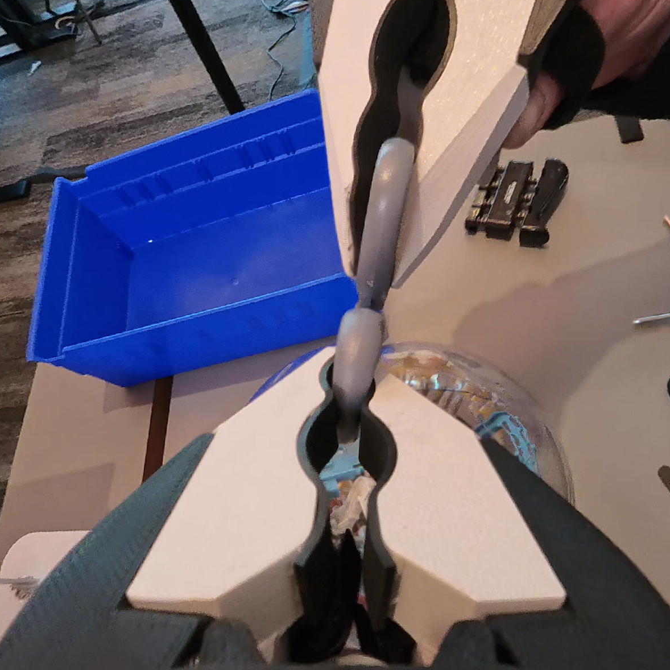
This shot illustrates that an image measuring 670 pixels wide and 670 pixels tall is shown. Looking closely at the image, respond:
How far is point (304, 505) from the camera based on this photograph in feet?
0.245

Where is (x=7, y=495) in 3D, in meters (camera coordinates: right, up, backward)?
(-0.331, -0.166, -0.461)

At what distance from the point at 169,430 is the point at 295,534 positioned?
1.342 feet

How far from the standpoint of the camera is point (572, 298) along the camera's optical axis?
0.394 meters

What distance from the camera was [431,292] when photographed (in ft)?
1.432

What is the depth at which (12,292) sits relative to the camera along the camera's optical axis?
1826mm

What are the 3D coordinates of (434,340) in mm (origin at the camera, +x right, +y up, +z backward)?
(90, -8, -412)

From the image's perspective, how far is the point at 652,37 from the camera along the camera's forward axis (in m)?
0.183

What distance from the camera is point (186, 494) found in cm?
7.8

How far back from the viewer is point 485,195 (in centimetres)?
45.2

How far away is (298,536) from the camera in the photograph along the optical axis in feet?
0.228

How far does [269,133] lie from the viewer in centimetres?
47.7

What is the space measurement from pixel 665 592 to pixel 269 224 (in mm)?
481

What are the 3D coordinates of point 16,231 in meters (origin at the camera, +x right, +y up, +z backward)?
(-1.293, 0.399, -1.986)
